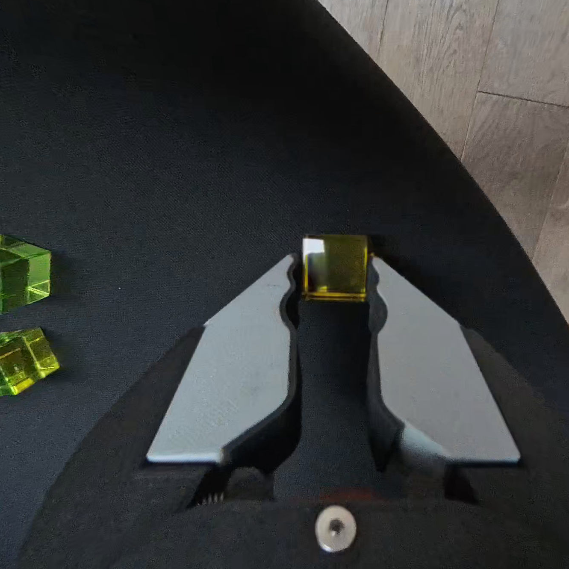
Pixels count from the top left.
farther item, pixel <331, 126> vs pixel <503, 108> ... pixel <503, 108>
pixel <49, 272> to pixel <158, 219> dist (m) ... 0.060
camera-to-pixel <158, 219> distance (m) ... 0.167
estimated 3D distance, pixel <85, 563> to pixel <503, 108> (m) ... 0.685
